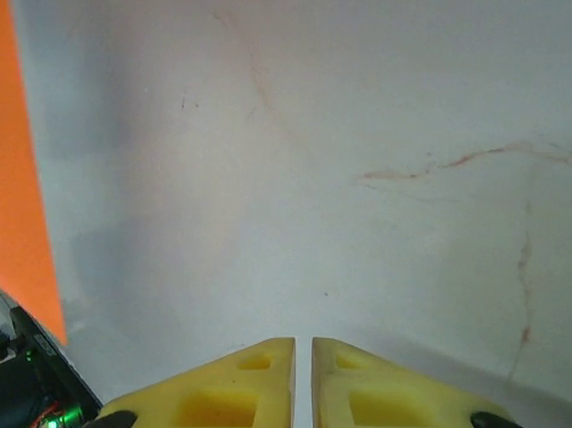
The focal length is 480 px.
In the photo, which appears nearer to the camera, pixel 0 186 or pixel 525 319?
pixel 525 319

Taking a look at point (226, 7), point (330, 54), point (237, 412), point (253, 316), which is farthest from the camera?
point (253, 316)

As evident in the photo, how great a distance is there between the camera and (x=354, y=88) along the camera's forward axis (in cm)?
10.0

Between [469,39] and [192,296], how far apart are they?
142 mm

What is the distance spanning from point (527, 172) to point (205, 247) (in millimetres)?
116

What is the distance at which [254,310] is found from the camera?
0.156 m

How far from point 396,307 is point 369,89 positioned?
4.9cm

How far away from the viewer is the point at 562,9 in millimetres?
67

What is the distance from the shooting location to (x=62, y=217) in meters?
0.294

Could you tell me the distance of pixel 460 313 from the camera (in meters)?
0.097

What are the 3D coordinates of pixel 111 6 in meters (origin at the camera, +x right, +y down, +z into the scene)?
(-0.064, -0.076, 0.172)

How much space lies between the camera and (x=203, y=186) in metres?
0.158

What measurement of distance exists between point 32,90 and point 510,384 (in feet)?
0.927

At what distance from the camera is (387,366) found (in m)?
0.079

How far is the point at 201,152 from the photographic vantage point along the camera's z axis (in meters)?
0.154

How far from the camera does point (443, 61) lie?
0.275 feet

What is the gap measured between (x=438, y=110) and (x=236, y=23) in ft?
0.204

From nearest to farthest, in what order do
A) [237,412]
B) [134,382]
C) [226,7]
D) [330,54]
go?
1. [237,412]
2. [330,54]
3. [226,7]
4. [134,382]

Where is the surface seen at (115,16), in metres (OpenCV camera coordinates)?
(-0.063, -0.072, 0.172)

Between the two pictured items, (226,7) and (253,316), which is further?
(253,316)

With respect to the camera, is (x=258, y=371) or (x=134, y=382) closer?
(x=258, y=371)

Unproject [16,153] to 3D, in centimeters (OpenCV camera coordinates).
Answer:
(-9.1, -2.0, 16.2)

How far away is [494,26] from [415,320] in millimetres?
63
